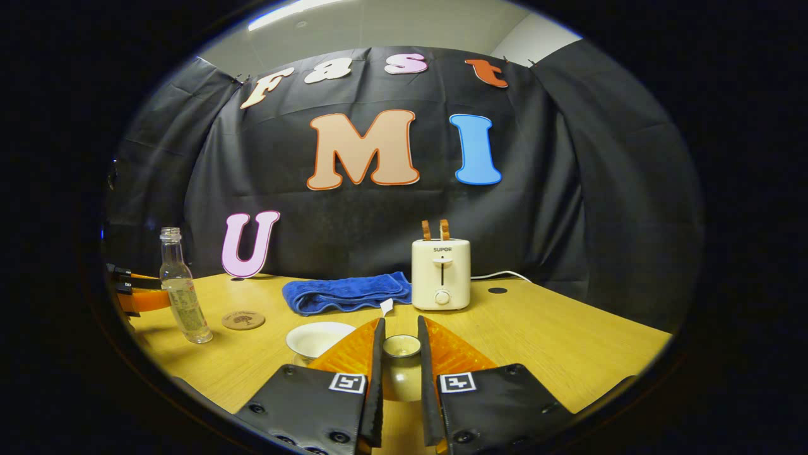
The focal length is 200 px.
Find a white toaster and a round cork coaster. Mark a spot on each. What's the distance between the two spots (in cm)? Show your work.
White toaster: pixel (442, 256), depth ≈ 40.9 cm
Round cork coaster: pixel (242, 320), depth ≈ 26.8 cm
Offset in the image plane ≈ 41.8 cm
Depth offset = 40.9 − 26.8 = 14.1 cm
Total distance = √(offset in the image plane² + depth offset²) = √(41.8² + 14.1²) = 44.1 cm
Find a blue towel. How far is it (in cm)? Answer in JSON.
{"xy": [346, 294], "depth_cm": 46.7}
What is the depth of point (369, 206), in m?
0.67
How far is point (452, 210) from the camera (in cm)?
66.8
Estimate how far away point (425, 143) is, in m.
0.64
